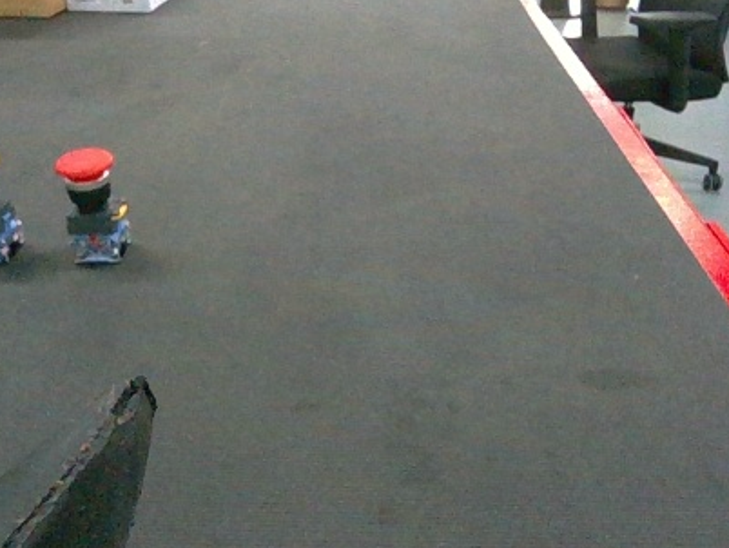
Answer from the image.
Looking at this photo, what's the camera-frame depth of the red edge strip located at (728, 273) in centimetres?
Roughly 53.1 cm.
